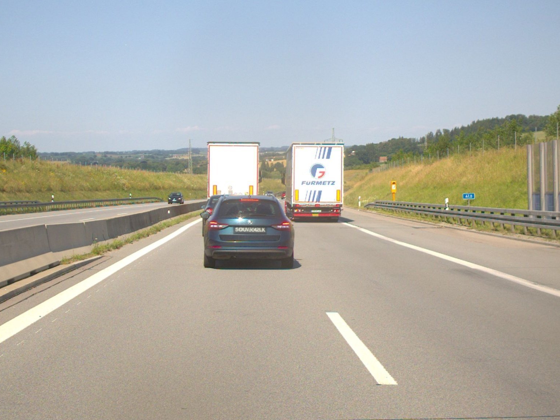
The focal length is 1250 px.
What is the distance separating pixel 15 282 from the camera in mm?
18440

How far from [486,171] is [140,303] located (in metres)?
60.3

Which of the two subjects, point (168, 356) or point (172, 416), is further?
point (168, 356)

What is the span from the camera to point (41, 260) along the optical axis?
21266mm

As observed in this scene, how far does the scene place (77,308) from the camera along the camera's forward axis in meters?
15.8

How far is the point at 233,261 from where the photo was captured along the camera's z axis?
75.5ft

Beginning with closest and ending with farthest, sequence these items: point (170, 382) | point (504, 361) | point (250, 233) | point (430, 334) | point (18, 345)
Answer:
1. point (170, 382)
2. point (504, 361)
3. point (18, 345)
4. point (430, 334)
5. point (250, 233)

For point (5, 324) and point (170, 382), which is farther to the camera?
point (5, 324)

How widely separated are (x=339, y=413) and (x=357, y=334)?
487 centimetres

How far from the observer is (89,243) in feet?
91.8

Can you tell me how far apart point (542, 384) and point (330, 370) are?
1.76m

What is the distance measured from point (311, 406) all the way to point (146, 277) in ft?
43.3

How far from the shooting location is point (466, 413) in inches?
342

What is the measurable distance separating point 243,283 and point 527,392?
10918 mm

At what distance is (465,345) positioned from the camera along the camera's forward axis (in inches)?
496

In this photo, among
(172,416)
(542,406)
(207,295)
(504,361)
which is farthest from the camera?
(207,295)

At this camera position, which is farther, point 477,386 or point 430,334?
point 430,334

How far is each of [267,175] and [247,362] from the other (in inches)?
1978

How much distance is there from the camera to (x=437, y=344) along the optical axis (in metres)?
12.6

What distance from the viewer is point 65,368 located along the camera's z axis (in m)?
10.6

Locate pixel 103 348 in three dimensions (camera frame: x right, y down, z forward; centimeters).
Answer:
(-169, 132, 1193)

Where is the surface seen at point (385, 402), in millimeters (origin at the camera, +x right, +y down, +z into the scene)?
(765, 1387, 9097)

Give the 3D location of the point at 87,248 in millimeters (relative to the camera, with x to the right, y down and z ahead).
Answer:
(-4227, 842, 27300)
